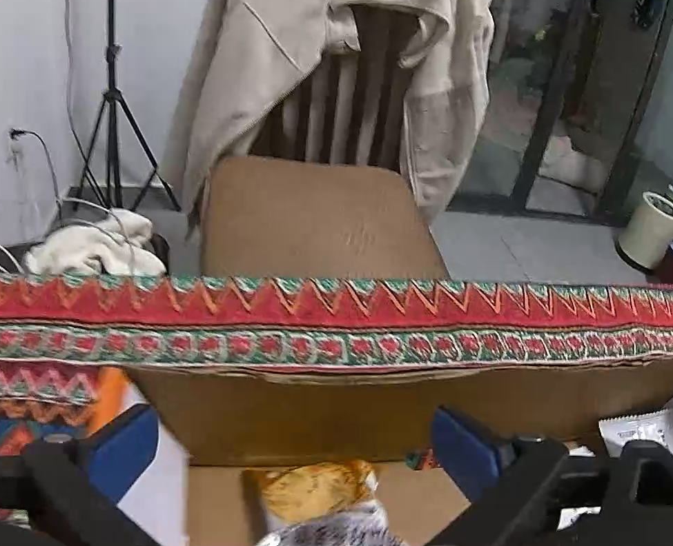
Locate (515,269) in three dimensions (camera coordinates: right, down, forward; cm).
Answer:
(62.4, -1.3, 172.1)

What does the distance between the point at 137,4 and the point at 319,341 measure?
4.171 feet

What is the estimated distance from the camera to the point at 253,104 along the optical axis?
0.84m

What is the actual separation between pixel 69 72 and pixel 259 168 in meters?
0.75

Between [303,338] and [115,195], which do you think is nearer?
[303,338]

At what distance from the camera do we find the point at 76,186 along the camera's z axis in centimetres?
144.6

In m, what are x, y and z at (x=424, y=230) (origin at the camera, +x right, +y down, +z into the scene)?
(0.150, -0.072, 0.870)

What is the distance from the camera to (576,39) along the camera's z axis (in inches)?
63.39

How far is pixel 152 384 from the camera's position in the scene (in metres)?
0.19

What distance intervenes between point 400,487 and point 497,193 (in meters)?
1.95

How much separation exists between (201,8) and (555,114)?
51.69 inches

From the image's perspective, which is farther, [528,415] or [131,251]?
[131,251]

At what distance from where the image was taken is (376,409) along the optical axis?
21.2cm

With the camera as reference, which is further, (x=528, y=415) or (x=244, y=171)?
(x=244, y=171)

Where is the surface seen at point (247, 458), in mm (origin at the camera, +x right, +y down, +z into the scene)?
(-39, 83, 218)

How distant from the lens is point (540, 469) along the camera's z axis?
8.6 centimetres

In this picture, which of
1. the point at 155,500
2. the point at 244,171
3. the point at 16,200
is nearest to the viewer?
the point at 155,500

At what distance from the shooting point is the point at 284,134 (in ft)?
3.12

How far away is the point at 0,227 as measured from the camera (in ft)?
3.37

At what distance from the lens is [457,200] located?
76.86 inches

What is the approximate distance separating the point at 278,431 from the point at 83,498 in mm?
146

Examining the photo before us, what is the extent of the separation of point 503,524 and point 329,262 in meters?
0.68

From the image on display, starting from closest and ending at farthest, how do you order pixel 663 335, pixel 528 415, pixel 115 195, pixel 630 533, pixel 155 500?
1. pixel 630 533
2. pixel 155 500
3. pixel 528 415
4. pixel 663 335
5. pixel 115 195
